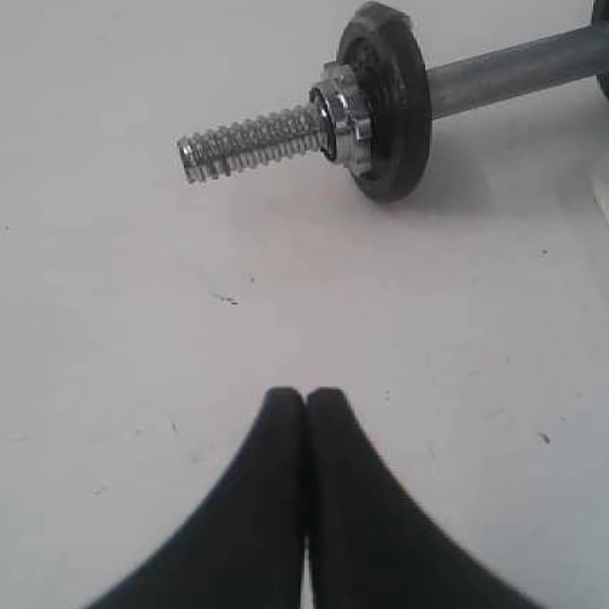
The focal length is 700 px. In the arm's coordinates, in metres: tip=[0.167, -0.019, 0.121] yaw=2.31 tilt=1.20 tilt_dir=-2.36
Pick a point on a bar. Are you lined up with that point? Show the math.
Bar: pixel (513, 68)
Spot straight below the gripper: below the picture
Offset right in the picture: about 0.099 m
Offset up in the picture: about 0.251 m
Picture right, in the arm's axes = (cos(yaw), sin(yaw)) = (cos(2.31), sin(2.31)) = (-0.674, 0.739)
Picture up, in the arm's axes = (-sin(yaw), cos(yaw)) = (-0.739, -0.674)
Move = offset right * picture right + offset up * picture up = 0.099 * (-0.674, 0.739) + 0.251 * (-0.739, -0.674) = (-0.252, -0.096) m
Target = tip + move = (0.167, -0.019) + (-0.252, -0.096) = (-0.085, -0.115) m
Length of the move = sqrt((-0.252)^2 + (-0.096)^2) = 0.270 m
Lined up (within 0.02 m)? 0.270 >= 0.02, so no
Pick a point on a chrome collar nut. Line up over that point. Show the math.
Chrome collar nut: pixel (343, 117)
Spot straight below the gripper: below the picture
Offset right in the picture: about 0.014 m
Offset up in the picture: about 0.216 m
Picture right, in the arm's axes = (cos(yaw), sin(yaw)) = (cos(2.31), sin(2.31)) = (-0.674, 0.739)
Picture up, in the arm's axes = (-sin(yaw), cos(yaw)) = (-0.739, -0.674)
Move = offset right * picture right + offset up * picture up = 0.014 * (-0.674, 0.739) + 0.216 * (-0.739, -0.674) = (-0.169, -0.135) m
Target = tip + move = (0.167, -0.019) + (-0.169, -0.135) = (-0.002, -0.154) m
Length of the move = sqrt((-0.169)^2 + (-0.135)^2) = 0.216 m
Lined up already (within 0.02 m)? 0.216 >= 0.02, so no
